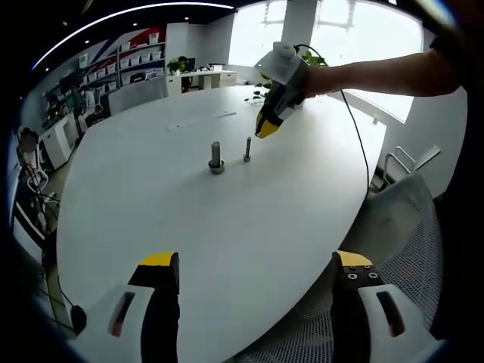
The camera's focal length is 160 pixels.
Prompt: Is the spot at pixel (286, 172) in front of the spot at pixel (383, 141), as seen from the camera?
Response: yes

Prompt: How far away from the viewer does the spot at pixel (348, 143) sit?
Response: about 56.1 centimetres

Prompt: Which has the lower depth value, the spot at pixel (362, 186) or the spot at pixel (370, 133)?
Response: the spot at pixel (362, 186)

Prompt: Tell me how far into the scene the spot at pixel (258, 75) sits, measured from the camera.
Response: about 281.1 centimetres

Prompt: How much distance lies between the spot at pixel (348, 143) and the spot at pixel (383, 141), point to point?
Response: about 47.8 centimetres

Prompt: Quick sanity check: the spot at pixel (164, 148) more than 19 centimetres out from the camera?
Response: yes

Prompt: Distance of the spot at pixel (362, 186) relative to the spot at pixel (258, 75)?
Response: about 337.4 centimetres

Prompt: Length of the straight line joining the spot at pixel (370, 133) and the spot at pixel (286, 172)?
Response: about 84.6 centimetres

